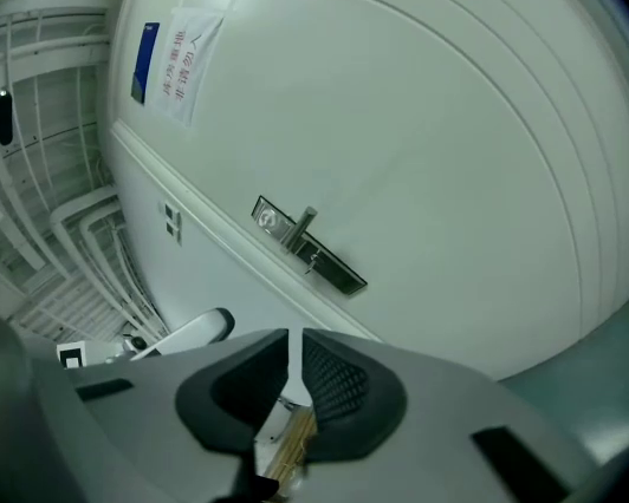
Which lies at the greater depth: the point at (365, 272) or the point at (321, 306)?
The point at (321, 306) is deeper.

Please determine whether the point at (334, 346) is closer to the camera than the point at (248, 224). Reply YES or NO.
YES

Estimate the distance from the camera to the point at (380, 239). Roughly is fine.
The point at (380, 239) sits about 36 cm away.

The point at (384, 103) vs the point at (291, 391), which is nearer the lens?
The point at (384, 103) is in front.

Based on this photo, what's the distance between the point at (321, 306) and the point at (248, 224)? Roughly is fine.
Roughly 32 cm in a straight line.

